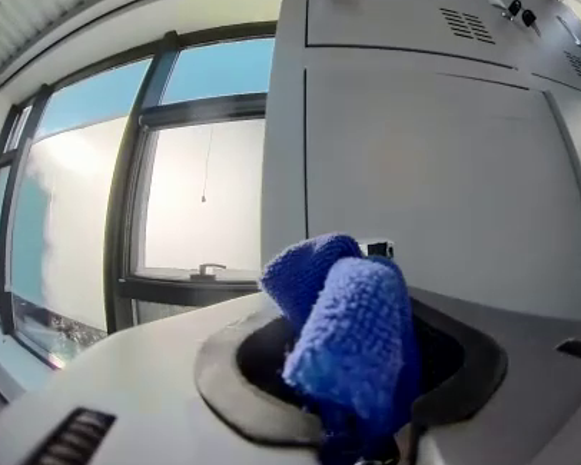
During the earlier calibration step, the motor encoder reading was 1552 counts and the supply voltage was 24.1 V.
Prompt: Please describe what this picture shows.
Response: A wide-angle view shows two blue, textured, cloth-like pieces in front of a dark opening in a pale surface, with large dark-framed windows on the left and a pale grey panelled structure behind.

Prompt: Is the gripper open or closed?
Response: The two blue-covered fingers appear to be closed, as they are touching or overlapping.

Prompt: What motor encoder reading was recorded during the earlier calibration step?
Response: 1552 counts

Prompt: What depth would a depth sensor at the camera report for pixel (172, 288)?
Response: About 36.4 in.

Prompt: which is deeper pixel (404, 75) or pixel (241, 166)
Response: Pixel (241, 166), I'd say.

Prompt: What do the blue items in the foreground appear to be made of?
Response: They appear to be made of a textured fabric resembling microfibre or terry cloth.

